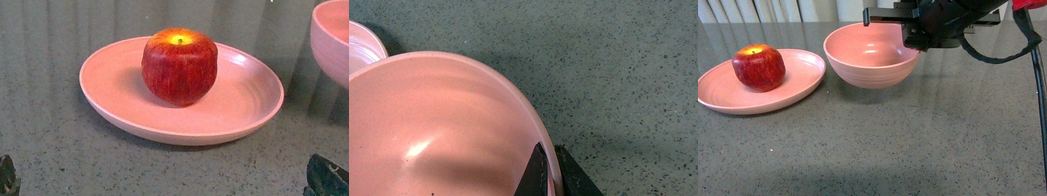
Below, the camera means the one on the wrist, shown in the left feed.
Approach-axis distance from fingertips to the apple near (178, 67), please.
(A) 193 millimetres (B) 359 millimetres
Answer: A
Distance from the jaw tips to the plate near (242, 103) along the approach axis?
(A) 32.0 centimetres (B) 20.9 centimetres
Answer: B
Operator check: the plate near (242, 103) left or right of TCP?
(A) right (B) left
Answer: A
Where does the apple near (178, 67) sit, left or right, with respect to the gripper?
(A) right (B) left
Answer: A
